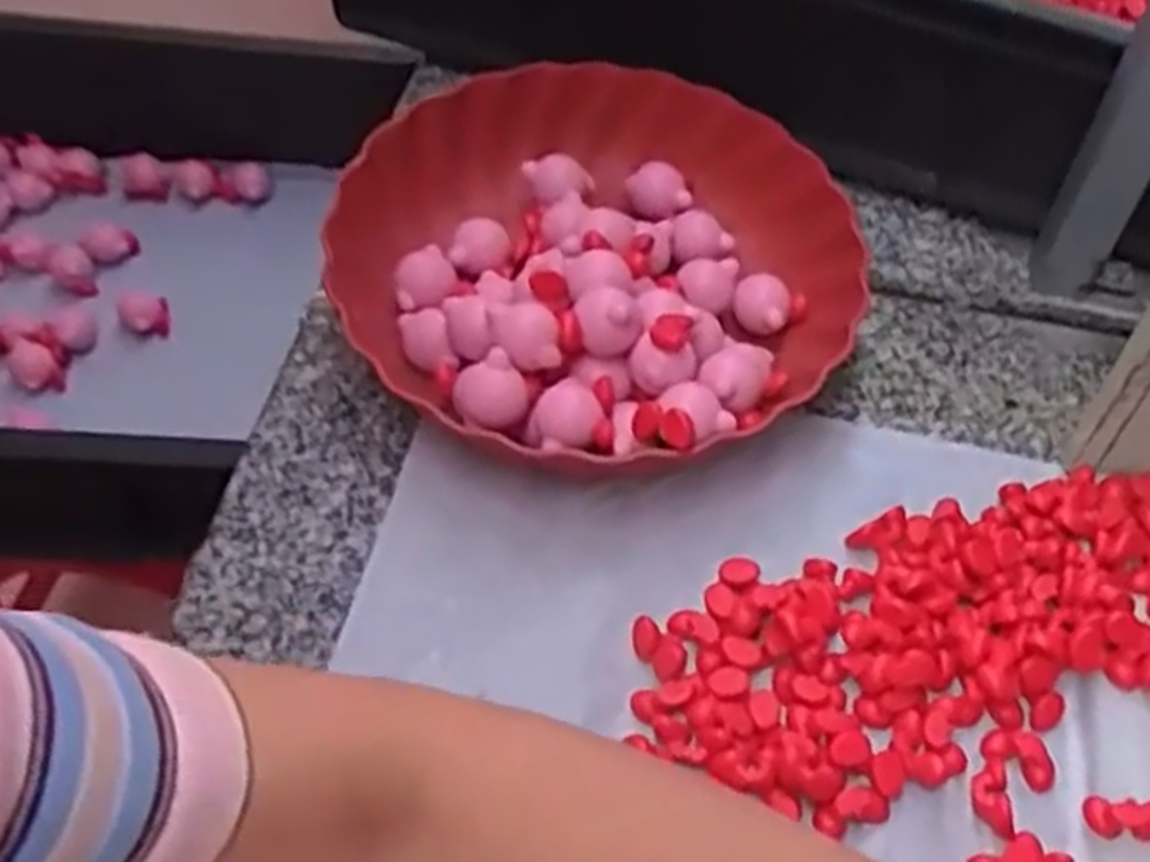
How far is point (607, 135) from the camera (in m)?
0.489
